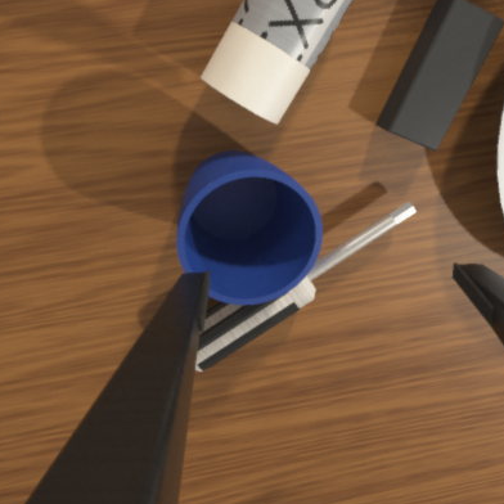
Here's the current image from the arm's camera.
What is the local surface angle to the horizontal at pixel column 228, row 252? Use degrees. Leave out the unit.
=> 81
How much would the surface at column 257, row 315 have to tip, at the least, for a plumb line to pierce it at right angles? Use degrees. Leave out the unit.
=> 7
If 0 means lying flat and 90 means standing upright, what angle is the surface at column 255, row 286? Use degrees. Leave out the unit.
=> 86
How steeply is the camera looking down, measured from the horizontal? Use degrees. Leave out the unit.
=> 62
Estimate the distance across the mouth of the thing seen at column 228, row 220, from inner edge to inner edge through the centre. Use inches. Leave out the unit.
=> 2
